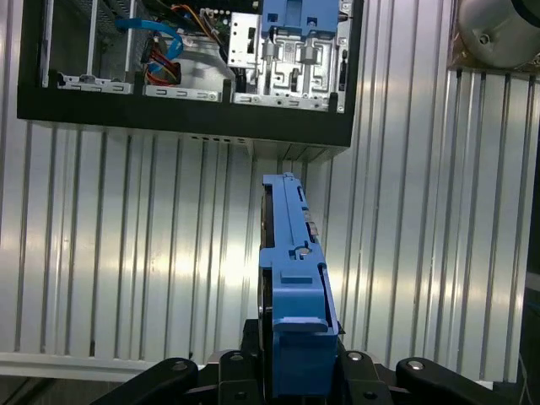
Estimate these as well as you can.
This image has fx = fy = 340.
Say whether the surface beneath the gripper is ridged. Yes, the metal surface beneath the gripper is ridged.
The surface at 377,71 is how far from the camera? 534 mm
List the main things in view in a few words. Open computer case, ridged metal surface, blue gripper, wires
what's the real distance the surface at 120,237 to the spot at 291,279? 482 mm
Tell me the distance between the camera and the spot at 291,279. 111 mm
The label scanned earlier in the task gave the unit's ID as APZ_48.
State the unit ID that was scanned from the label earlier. The unit ID scanned earlier was APZ_48.
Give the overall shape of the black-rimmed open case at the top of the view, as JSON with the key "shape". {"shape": "rectangular"}
